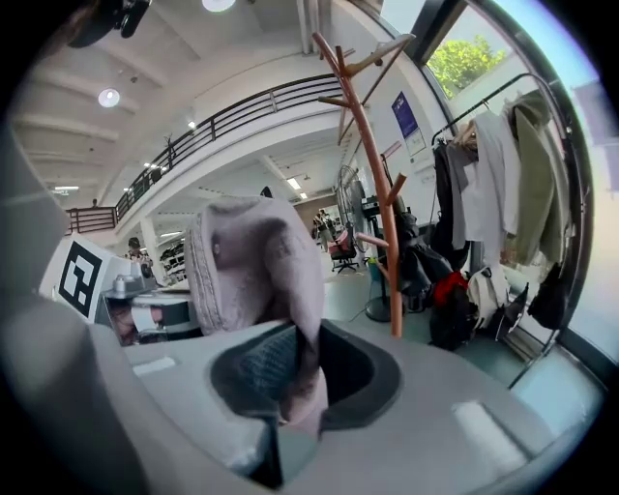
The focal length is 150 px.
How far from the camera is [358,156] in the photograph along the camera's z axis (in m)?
2.86

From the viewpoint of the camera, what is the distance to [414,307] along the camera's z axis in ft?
3.90

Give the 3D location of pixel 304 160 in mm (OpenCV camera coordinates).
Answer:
(-174, -2168, 3302)

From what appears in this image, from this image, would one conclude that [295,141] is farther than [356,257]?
No

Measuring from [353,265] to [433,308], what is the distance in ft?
8.09

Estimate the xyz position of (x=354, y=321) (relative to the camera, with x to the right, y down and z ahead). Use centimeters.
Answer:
(43.7, 73.9, 135.8)

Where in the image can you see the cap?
(254, 276)

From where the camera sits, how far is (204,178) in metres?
2.19

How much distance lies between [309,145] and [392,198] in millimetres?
3141

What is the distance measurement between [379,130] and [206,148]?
285.0 centimetres

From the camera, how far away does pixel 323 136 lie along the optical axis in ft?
6.63

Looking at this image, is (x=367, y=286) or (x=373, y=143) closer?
(x=373, y=143)

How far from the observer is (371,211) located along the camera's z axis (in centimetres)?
111.2

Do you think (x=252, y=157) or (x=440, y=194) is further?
(x=252, y=157)

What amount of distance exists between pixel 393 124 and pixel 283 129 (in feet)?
5.04

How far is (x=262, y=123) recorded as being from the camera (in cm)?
180.1

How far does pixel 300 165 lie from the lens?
3.51 m

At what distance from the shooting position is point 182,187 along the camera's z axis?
2.18m
